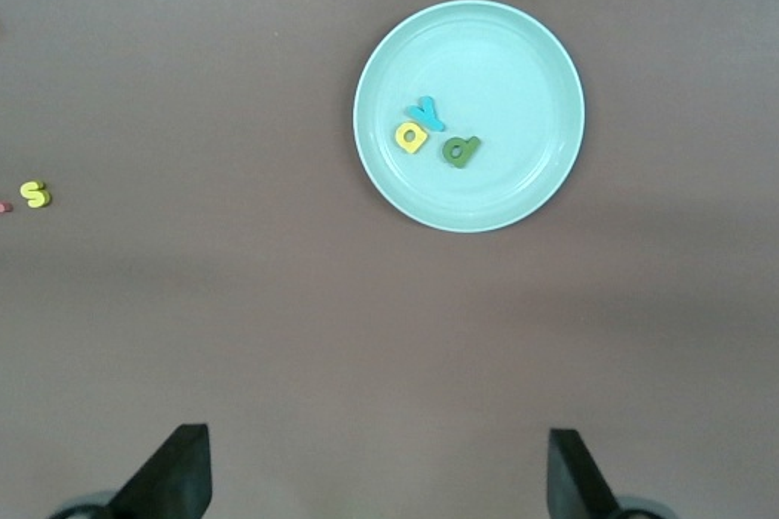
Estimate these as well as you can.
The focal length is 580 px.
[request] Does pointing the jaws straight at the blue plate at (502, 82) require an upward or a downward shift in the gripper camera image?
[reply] up
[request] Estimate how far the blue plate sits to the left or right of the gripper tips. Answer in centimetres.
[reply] 8.4 centimetres right
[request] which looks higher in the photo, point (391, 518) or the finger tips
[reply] the finger tips
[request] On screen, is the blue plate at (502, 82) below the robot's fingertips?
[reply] no
